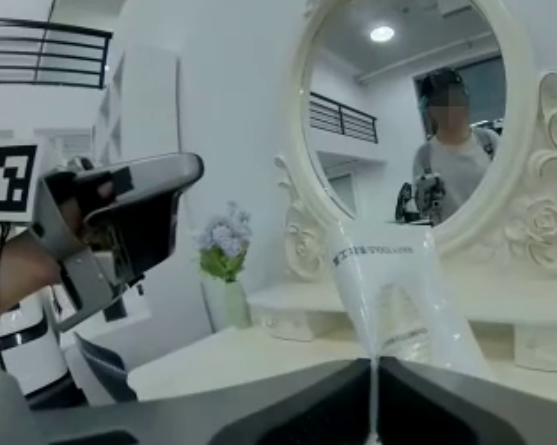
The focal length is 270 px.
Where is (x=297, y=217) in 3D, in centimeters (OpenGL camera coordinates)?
(4.4, 1.3, -66.6)

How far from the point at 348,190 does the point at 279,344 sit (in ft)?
1.237

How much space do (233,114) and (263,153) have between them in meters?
0.224

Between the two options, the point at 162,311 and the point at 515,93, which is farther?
the point at 162,311

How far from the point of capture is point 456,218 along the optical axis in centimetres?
36.9

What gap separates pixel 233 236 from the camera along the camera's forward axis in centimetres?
64.6

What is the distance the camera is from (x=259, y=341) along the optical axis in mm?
619

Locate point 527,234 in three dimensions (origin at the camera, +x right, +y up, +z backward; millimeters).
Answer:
(364, -17, -283)

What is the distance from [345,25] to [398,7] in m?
0.139

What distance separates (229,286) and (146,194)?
0.532m

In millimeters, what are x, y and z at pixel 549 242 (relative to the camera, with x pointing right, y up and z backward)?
(380, -28, -253)

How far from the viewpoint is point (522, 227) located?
290 mm

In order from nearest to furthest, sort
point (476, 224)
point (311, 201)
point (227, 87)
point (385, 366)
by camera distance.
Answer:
1. point (385, 366)
2. point (476, 224)
3. point (311, 201)
4. point (227, 87)

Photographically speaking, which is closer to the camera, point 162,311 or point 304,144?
point 304,144

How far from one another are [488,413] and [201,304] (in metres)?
1.292

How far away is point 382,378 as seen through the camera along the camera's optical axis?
0.087 m

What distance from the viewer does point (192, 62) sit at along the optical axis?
114.7cm

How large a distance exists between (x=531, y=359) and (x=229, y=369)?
0.517 meters

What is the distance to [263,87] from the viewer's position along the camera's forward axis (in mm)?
747

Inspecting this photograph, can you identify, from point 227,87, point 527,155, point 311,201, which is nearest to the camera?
point 527,155

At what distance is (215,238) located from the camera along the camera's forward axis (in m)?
0.653

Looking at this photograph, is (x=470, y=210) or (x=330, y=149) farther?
(x=330, y=149)

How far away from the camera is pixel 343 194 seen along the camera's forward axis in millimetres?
609
